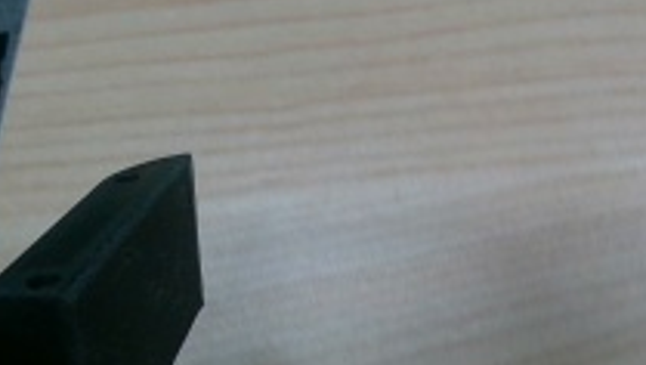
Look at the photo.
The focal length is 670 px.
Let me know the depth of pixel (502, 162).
134 mm
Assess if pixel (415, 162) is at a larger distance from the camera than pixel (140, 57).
no
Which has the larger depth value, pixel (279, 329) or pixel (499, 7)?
pixel (499, 7)
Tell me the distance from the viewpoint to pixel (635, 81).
142 mm
